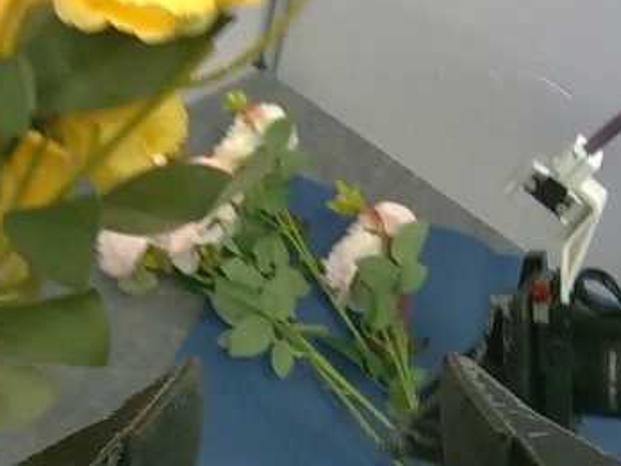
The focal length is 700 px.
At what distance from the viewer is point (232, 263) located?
0.616 metres

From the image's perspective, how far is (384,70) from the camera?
2.905 ft

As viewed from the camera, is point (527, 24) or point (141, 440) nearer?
point (141, 440)

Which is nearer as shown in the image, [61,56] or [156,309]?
[61,56]

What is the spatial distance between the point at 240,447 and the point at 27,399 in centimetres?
36.2

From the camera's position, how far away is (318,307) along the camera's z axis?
2.229 feet

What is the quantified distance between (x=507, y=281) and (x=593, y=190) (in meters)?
0.450

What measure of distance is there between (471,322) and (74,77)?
0.596m

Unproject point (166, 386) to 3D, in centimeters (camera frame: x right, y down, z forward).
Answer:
(-2.6, 2.8, 12.4)

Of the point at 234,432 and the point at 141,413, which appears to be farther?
the point at 234,432

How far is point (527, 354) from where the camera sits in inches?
12.86

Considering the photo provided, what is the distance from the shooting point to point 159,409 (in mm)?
113

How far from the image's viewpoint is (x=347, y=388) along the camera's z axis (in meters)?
0.603

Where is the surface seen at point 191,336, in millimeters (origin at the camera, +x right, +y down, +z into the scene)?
(-106, 93, 626)

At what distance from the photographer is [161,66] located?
17.8 cm

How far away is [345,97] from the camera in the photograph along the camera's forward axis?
94.2cm

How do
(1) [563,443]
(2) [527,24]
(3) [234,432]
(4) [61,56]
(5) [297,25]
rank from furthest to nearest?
(5) [297,25] → (2) [527,24] → (3) [234,432] → (4) [61,56] → (1) [563,443]

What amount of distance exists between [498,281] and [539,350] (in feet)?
1.462

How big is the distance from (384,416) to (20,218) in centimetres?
48.6

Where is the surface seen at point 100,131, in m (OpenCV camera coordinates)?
(-0.055, -0.026, 0.186)

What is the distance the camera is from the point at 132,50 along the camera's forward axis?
0.176m

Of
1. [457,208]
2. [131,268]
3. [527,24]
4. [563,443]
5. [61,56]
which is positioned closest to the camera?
[563,443]

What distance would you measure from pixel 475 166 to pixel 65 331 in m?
0.734
